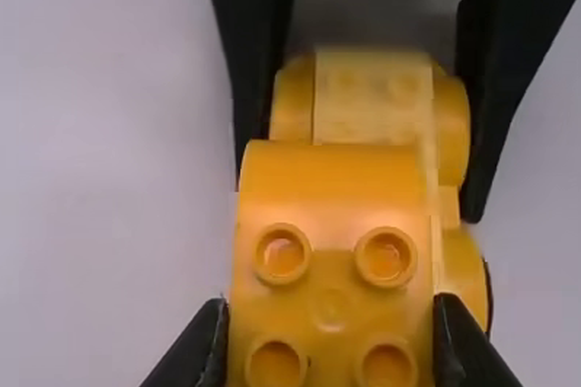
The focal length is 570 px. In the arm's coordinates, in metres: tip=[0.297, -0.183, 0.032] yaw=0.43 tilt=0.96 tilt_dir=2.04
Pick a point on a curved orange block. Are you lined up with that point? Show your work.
Curved orange block: at (328, 313)
Spot straight below the gripper: (313, 333)
Error right in the image ≈ 0.003 m
Error up in the image ≈ 0.002 m
Image right, in the arm's axes = (cos(yaw), sin(yaw)) = (cos(0.43), sin(0.43)) = (0.909, 0.417)
Image up, in the arm's axes = (-sin(yaw), cos(yaw)) = (-0.417, 0.909)
Move = error right * image right + error up * image up = 0.003 * (0.909, 0.417) + 0.002 * (-0.417, 0.909) = (0.002, 0.003) m
New position = tip + move = (0.297, -0.183) + (0.002, 0.003) = (0.299, -0.180) m
Distance to move = sqrt(0.002^2 + 0.003^2) = 0.004 m
Lined up (within 0.02 m)? 0.004 < 0.02, so yes
